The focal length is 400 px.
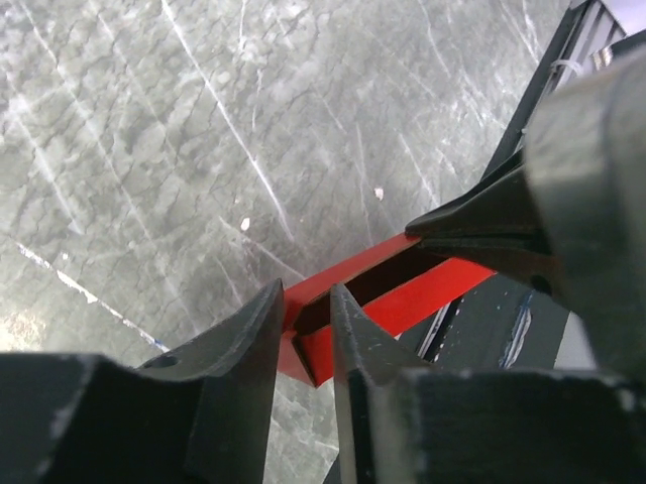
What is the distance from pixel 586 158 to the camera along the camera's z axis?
71 millimetres

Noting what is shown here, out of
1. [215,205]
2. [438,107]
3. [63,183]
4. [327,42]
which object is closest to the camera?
[63,183]

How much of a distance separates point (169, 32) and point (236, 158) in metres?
0.089

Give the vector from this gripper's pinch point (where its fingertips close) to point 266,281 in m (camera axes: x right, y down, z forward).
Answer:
(-0.028, 0.005, 0.095)

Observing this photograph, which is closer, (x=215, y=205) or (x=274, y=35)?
(x=215, y=205)

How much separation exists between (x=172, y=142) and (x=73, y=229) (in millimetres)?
73

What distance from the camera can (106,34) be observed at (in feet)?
0.747

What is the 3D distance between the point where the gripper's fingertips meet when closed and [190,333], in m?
0.101

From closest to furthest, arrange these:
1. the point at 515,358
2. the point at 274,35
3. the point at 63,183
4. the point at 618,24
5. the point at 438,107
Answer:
the point at 63,183, the point at 274,35, the point at 515,358, the point at 438,107, the point at 618,24

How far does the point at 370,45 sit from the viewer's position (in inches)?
12.62

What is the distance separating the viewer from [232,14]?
26.8 cm

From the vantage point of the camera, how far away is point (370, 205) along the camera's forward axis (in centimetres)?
29.0

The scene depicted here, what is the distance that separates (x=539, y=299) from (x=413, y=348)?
143mm

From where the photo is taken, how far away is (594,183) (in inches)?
2.78

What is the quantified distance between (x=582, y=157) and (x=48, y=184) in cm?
22.9

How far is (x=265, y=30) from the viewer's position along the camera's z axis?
10.93 inches

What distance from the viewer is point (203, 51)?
253mm

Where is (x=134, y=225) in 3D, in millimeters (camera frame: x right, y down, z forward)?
(-103, -11, 216)

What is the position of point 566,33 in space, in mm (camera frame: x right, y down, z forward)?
(299, -257, 476)

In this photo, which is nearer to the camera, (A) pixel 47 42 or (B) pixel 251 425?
(B) pixel 251 425

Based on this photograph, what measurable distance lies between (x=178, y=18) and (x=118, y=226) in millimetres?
141

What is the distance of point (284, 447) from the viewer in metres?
0.230

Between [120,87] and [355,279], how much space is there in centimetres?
17.5

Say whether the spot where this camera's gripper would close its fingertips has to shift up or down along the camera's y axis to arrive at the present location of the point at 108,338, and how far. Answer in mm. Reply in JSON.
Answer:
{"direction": "down", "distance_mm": 30}

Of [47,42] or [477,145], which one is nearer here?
[47,42]

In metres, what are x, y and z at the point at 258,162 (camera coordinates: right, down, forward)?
(-0.041, -0.053, 0.256)

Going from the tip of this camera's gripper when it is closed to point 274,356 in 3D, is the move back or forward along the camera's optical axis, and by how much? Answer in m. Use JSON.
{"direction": "back", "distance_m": 0.020}
